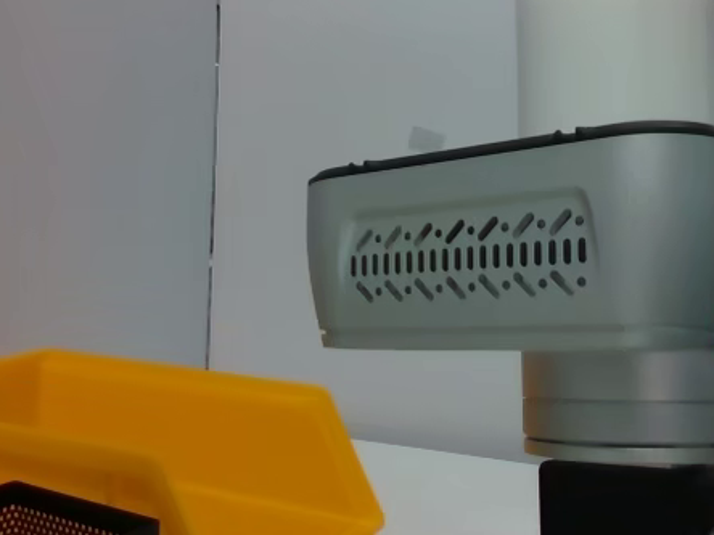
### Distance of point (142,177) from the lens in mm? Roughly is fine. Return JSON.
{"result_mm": 795}

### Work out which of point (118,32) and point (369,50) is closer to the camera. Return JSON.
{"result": "point (118,32)"}

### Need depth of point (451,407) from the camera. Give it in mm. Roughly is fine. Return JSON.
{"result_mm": 870}

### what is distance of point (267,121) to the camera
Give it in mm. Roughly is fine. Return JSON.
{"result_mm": 893}

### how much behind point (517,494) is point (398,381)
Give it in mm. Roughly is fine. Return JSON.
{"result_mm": 146}

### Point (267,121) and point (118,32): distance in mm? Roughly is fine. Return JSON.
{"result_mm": 183}

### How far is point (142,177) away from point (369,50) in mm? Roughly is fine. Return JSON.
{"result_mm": 230}

